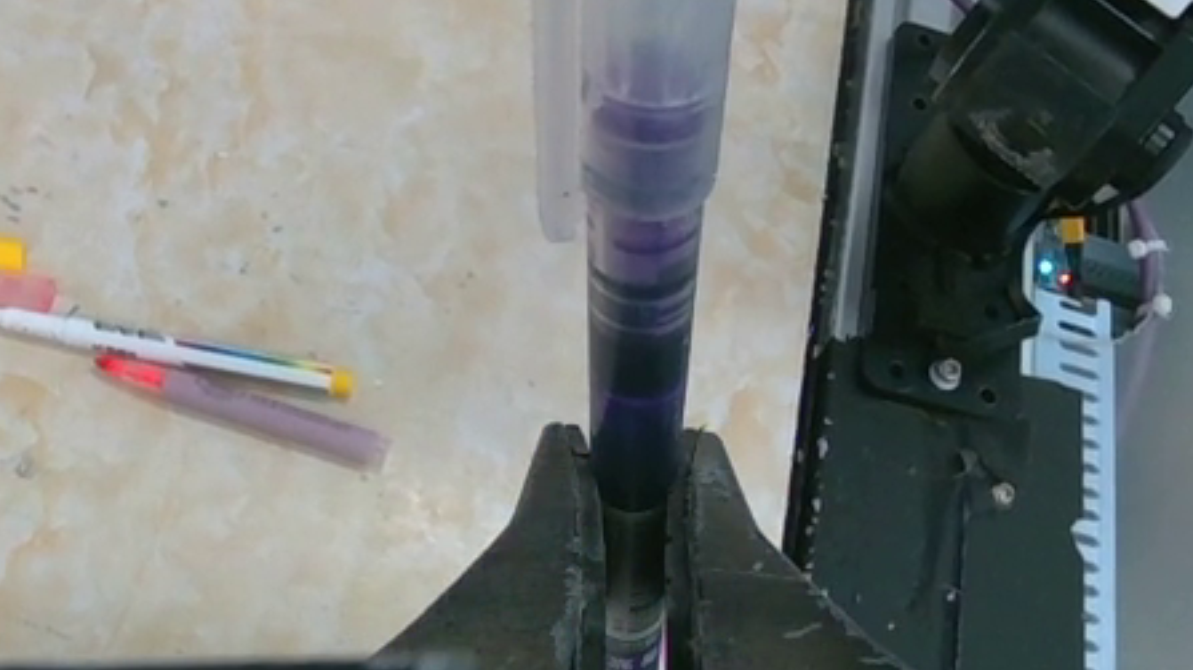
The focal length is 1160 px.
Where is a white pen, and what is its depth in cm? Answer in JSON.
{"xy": [78, 332], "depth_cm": 40.0}
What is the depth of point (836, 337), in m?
0.478
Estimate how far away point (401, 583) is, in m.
0.397
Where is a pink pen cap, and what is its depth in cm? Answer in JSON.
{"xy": [329, 439], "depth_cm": 40.3}
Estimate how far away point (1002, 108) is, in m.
0.402
